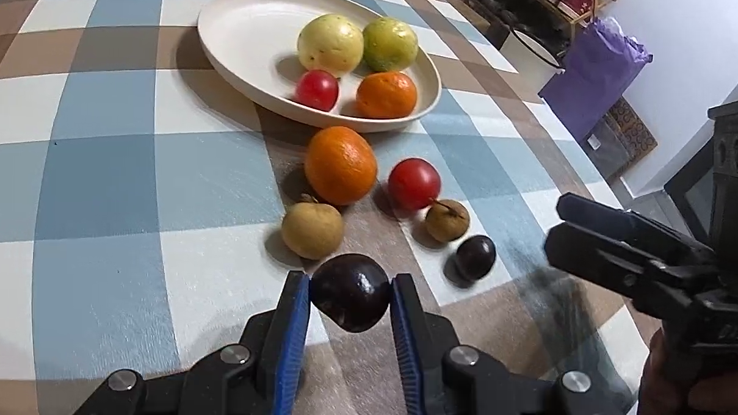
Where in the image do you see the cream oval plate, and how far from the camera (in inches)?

<237, 48>, 12 inches

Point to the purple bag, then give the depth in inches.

<598, 67>, 51 inches

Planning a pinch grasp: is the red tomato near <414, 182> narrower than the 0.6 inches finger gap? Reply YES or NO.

NO

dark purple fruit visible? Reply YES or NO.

YES

